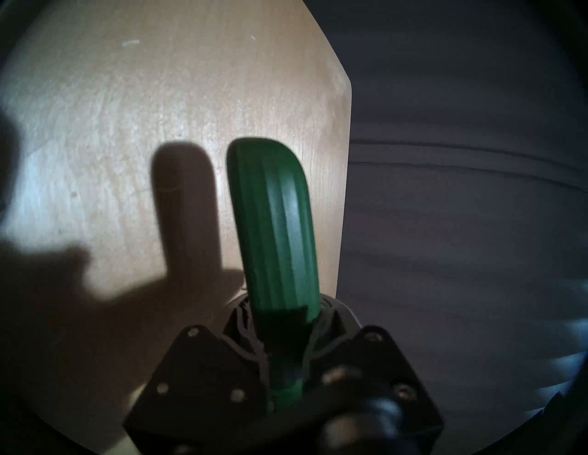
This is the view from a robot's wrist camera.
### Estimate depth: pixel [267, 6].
The depth at pixel [267, 6] is 11.3 cm.

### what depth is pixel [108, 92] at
Pixel [108, 92] sits 5.4 cm from the camera.

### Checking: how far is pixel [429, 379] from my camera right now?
The camera is separated from pixel [429, 379] by 100.0 cm.

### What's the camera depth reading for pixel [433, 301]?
Pixel [433, 301] is at a depth of 94.3 cm.

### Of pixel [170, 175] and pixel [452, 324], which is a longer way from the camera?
Measured from the camera, the farther of pixel [170, 175] and pixel [452, 324] is pixel [452, 324].

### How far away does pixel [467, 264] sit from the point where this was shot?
In this image, the depth of pixel [467, 264] is roughly 85.3 cm.

